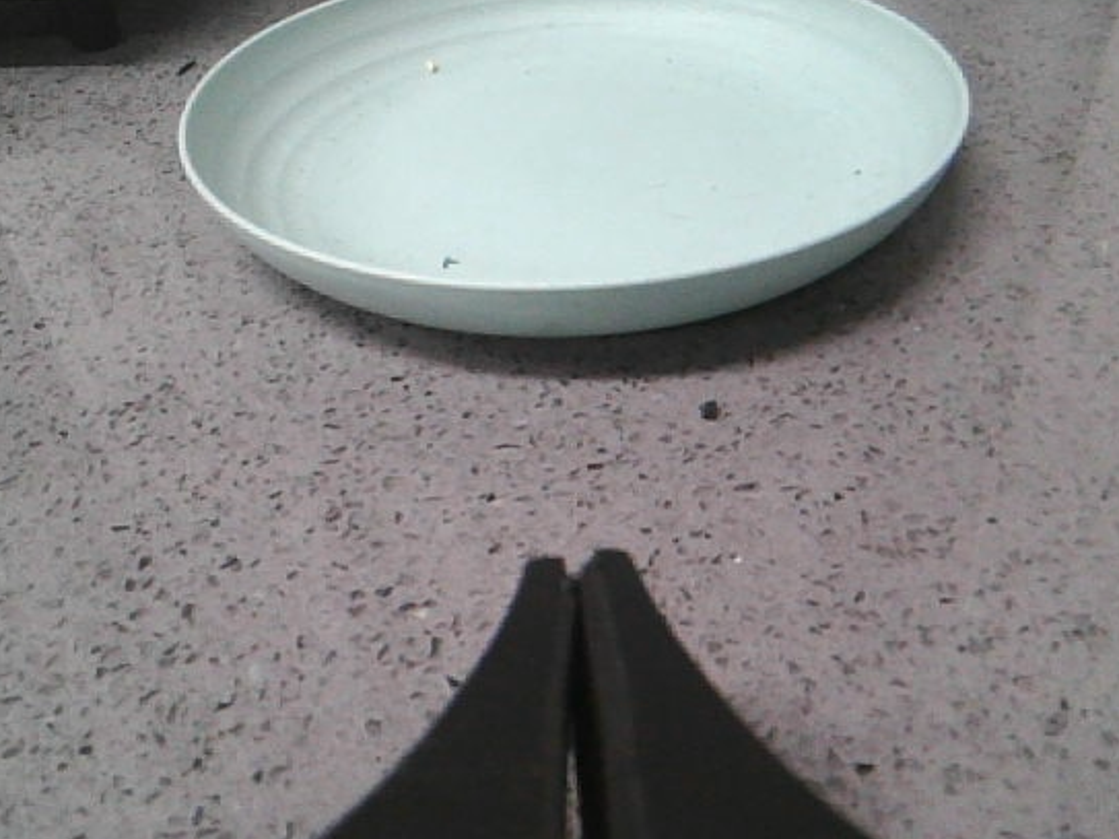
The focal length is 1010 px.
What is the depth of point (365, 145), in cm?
29.4
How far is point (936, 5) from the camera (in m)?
0.375
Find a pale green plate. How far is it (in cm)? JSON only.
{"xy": [557, 145], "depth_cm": 29.0}
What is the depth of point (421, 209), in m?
0.264
